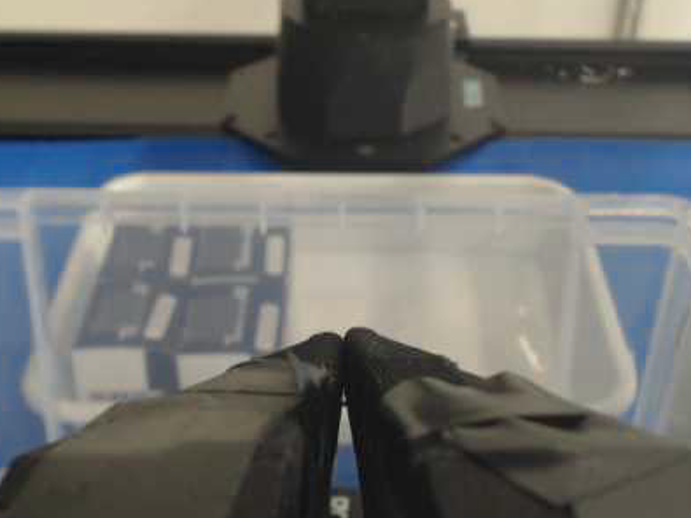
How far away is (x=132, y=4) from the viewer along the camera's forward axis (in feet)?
4.53

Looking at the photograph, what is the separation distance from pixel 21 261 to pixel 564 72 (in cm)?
54.9

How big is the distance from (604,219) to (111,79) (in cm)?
53.1

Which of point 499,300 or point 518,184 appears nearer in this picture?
point 499,300

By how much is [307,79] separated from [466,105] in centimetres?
12.4

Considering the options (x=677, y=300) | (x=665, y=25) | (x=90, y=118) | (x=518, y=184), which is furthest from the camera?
(x=665, y=25)

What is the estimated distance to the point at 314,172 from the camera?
0.70 meters

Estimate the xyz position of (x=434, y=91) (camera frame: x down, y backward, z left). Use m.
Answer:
(-0.111, -0.737, -0.059)

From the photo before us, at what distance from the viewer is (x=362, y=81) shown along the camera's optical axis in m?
0.71

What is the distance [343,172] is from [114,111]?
20.2cm

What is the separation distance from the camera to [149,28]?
4.568 feet

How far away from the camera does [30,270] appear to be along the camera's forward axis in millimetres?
419

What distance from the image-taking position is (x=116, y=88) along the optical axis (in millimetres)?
834

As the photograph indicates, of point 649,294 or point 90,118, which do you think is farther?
point 90,118

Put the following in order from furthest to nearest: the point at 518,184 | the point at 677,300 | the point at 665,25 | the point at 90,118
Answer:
the point at 665,25 > the point at 90,118 > the point at 518,184 > the point at 677,300

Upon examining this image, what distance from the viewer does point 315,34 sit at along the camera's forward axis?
0.70m

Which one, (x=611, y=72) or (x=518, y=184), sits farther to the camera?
(x=611, y=72)

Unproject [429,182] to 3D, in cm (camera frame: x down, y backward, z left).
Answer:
(-4.4, -64.7, -4.9)

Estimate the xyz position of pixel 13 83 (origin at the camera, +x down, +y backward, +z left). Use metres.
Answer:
(-0.132, -0.843, 0.250)

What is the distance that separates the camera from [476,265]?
42.5 cm

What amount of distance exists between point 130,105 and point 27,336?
1.312ft

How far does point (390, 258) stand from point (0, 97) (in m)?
0.49

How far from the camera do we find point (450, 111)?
768 mm
